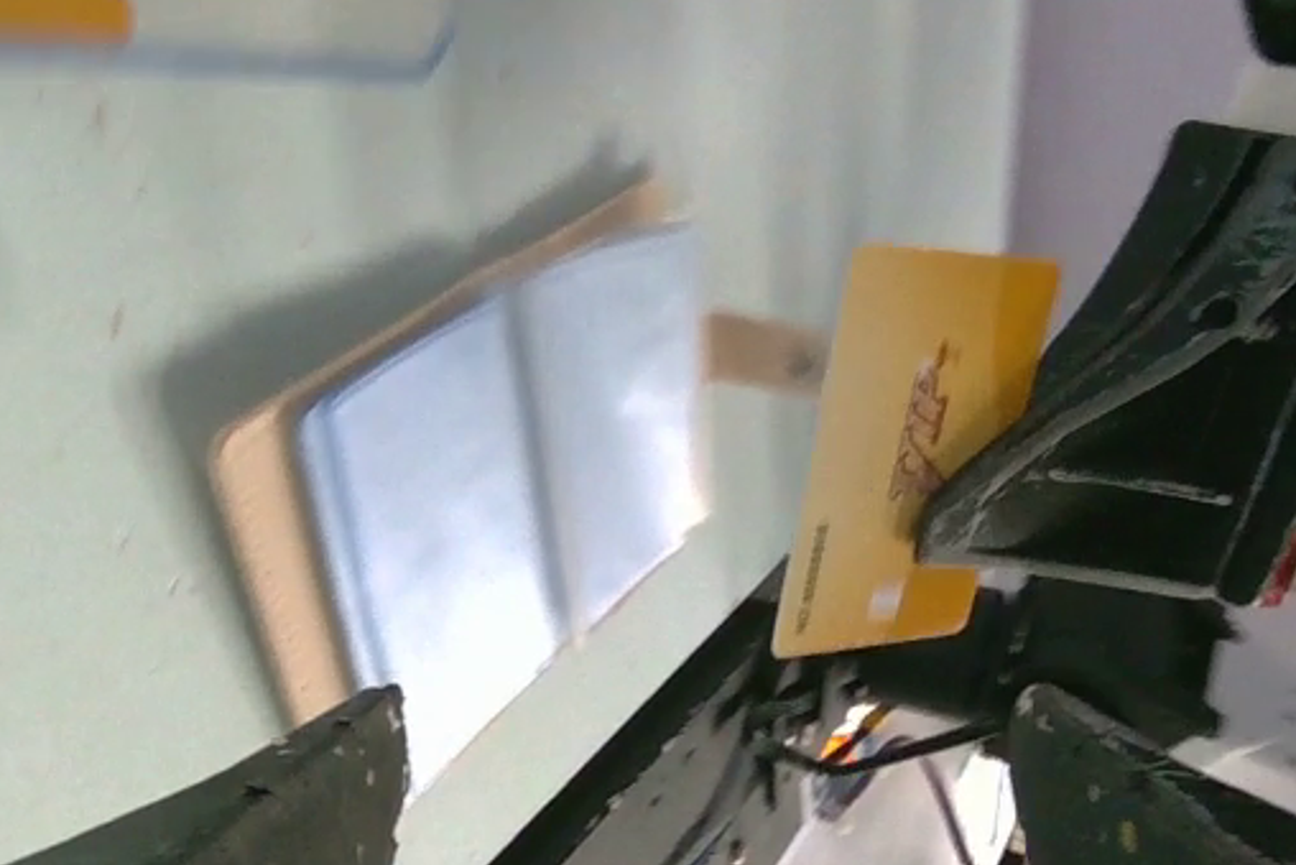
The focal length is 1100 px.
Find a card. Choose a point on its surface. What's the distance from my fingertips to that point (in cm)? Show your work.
Where the fingertips would meet: at (705, 716), depth ≈ 14.9 cm
Card: at (945, 312), depth ≈ 21.2 cm
Ahead = object depth − fingertip depth = 21.2 − 14.9 = 6.3 cm
Right of the fingertips ≈ 4.6 cm
Down from the fingertips ≈ -7.0 cm
Straight-line distance = √(ahead² + right² + down²) = √(6.3² + 4.6² + (-7.0)²) = 10.5 cm
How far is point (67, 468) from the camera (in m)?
0.162
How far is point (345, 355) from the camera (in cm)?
20.7
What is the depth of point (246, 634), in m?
0.199
